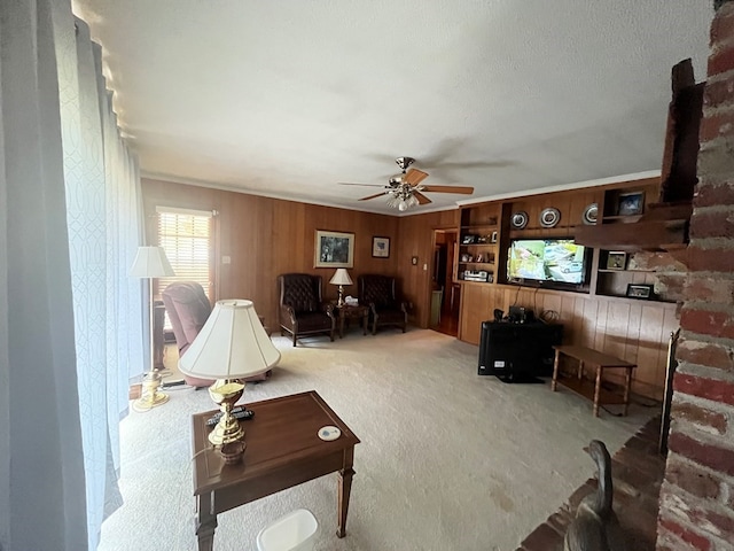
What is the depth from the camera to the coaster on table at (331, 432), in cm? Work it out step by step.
Edges: (317, 433), (341, 433)
Actual size across the view ≈ 12.5 cm
Size in the image = 341 − 317 = 24 px
Focal length ≈ 290 px
Distance from the camera = focal length × actual size ÷ size in the image = 290 × 12.5 ÷ 24 = 151.0 cm
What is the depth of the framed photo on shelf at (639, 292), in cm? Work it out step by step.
Edges: (626, 291), (653, 292)
Actual size across the view ≈ 31.4 cm
Size in the image = √((653 − 626)² + (292 − 291)²) = 27 px
Distance from the camera = focal length × actual size ÷ size in the image = 290 × 31.4 ÷ 27 = 337.3 cm
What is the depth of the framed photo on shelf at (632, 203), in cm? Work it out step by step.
Edges: (617, 203), (644, 203)
Actual size across the view ≈ 31.1 cm
Size in the image = 644 − 617 = 27 px
Distance from the camera = focal length × actual size ÷ size in the image = 290 × 31.1 ÷ 27 = 334.0 cm
